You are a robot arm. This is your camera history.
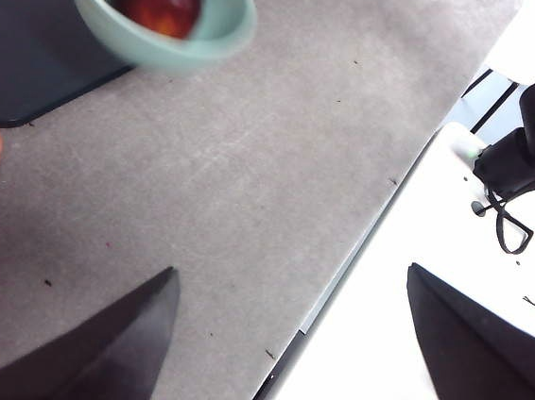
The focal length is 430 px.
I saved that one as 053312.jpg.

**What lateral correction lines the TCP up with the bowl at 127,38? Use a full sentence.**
Taken left-right from the claw, the bowl at 127,38 is located 4.2 inches to the left.

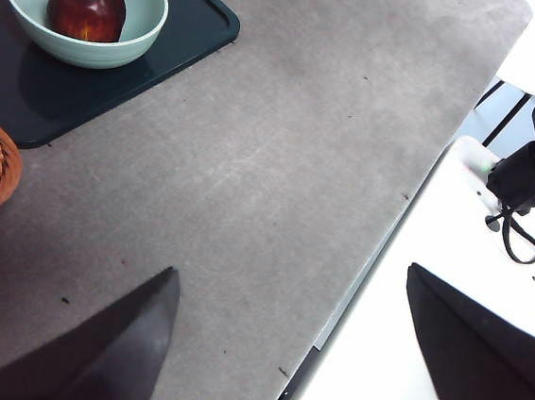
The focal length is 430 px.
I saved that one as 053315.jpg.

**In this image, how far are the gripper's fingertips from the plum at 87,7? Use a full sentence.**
The plum at 87,7 sits 12.5 inches from the gripper's fingertips.

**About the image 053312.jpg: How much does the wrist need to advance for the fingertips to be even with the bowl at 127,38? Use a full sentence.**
The approach depth from the fingertips to the bowl at 127,38 is about 7.0 inches.

